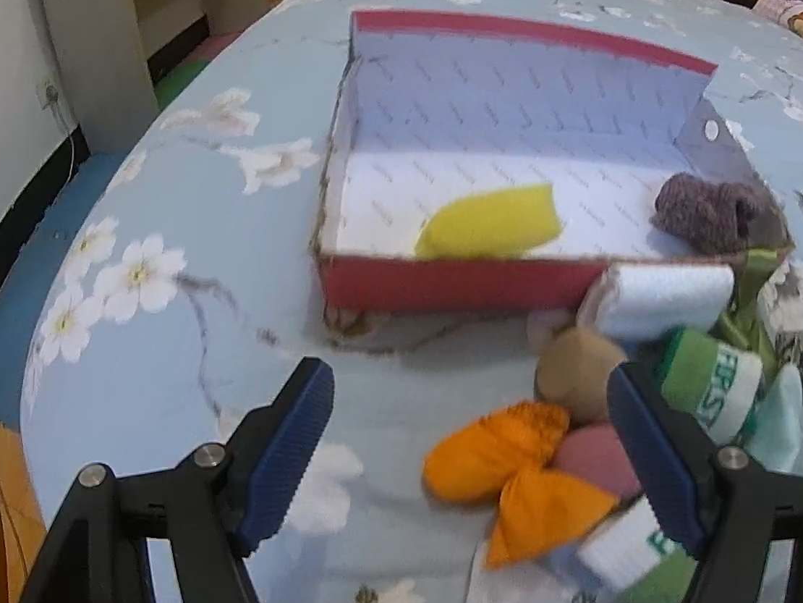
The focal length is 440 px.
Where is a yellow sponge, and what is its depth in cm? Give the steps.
Pixel: (494, 224)
Edge pixels: (417, 241), (557, 213)
Apparent size = √((557 − 417)² + (241 − 213)²) = 143 px
Actual size ≈ 6.1 cm
Depth = focal length × actual size ÷ apparent size = 440 × 6.1 ÷ 143 = 18.8 cm
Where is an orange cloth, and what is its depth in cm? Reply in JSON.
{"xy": [521, 464], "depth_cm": 15.4}
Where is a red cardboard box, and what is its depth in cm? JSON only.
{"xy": [457, 284], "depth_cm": 20.0}
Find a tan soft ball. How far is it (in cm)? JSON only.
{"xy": [576, 368], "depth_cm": 18.1}
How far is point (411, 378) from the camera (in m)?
0.199
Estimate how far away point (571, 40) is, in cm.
27.7
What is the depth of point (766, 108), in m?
0.509
